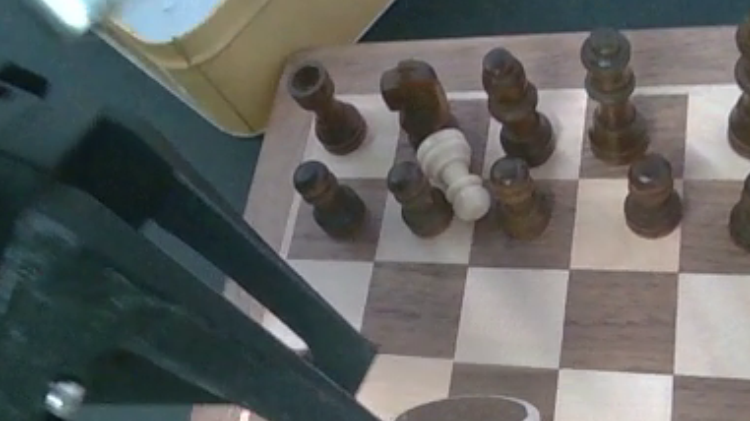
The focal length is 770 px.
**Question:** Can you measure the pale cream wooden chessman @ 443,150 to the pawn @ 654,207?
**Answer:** 66 mm

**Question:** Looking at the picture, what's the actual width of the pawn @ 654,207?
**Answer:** 15 mm

